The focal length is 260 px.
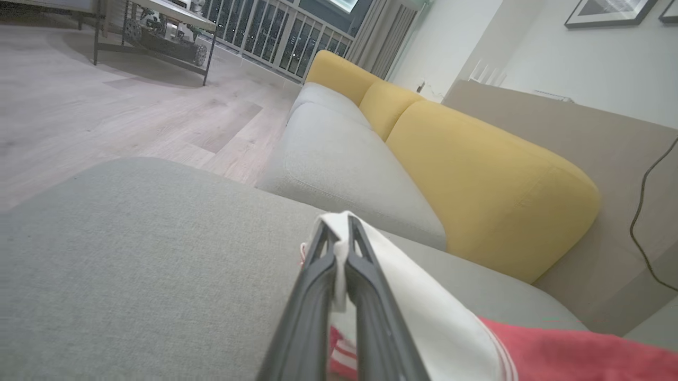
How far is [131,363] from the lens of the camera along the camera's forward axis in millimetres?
180

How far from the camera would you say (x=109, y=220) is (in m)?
0.275

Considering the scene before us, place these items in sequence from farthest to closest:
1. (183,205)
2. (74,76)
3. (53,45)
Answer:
1. (53,45)
2. (74,76)
3. (183,205)

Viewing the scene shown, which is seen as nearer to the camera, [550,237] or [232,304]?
[232,304]

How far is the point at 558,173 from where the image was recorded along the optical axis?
0.649m

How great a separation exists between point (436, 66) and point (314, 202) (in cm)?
193.3

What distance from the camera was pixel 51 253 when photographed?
0.724 feet

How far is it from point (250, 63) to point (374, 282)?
3575 millimetres

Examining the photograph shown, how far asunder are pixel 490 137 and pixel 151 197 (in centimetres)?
94.3

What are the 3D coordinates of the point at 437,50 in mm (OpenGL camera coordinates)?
(849, 1130, -2162)

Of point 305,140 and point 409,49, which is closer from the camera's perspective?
point 305,140

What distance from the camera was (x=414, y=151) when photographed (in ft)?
4.093

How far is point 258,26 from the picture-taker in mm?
3089

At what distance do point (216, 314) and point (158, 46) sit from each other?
260.8 cm

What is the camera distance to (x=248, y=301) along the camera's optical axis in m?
0.258

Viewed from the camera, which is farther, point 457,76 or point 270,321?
point 457,76

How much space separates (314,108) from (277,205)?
3.401 ft

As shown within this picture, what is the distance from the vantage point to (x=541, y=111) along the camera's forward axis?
1.047 meters

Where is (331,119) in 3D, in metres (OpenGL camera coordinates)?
(-0.025, 0.322, -1.296)

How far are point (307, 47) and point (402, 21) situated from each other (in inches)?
46.72

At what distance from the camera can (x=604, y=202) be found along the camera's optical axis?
2.363ft

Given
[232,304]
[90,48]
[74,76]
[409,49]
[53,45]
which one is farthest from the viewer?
[409,49]

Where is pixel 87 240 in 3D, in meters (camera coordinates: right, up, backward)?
(-0.245, -0.055, -0.246)
